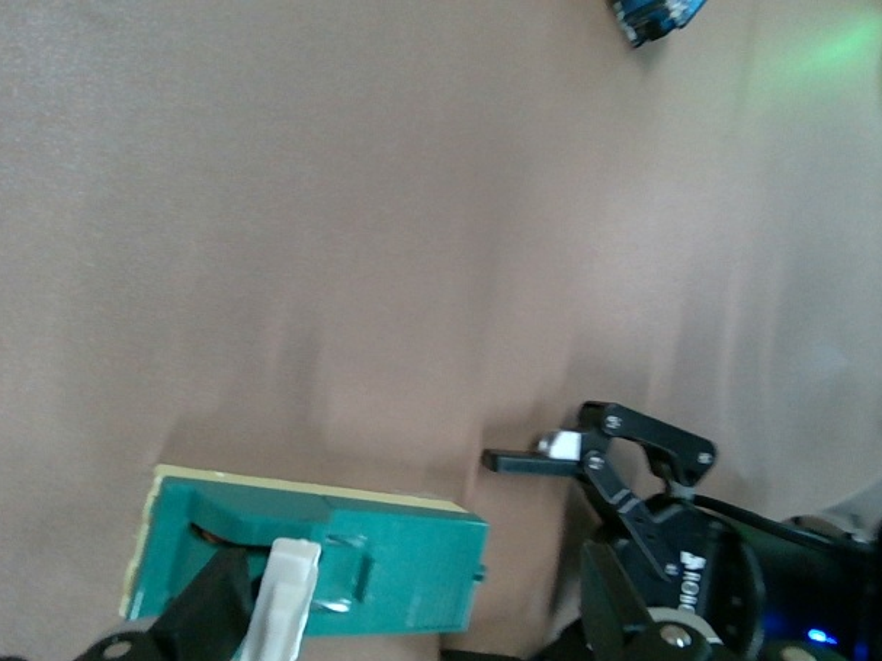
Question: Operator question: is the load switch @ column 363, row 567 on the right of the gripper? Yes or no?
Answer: No

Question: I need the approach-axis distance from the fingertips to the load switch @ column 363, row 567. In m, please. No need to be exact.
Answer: 0.02m

